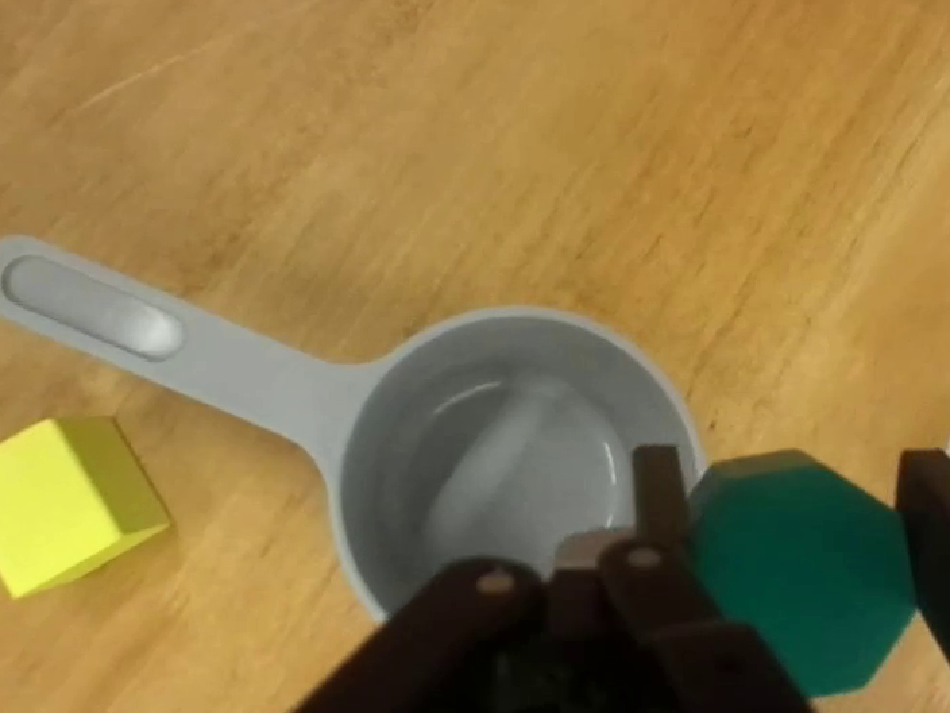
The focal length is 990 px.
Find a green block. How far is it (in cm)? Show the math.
Location: (800, 539)
Edge pixels: (711, 468), (892, 643)
Size in the image = √((892 - 711)² + (643 - 468)²) = 252 px
Actual size ≈ 4.1 cm
Depth = focal length × actual size / size in the image = 990 × 4.1 / 252 = 16.1 cm
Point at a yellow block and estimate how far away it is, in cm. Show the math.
Location: (50, 492)
Edge pixels: (19, 433), (94, 568)
Size in the image = √((94 - 19)² + (568 - 433)²) = 154 px
Actual size ≈ 3.7 cm
Depth = focal length × actual size / size in the image = 990 × 3.7 / 154 = 23.8 cm
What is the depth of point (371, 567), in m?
0.227
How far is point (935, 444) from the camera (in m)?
0.307
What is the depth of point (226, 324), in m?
0.218
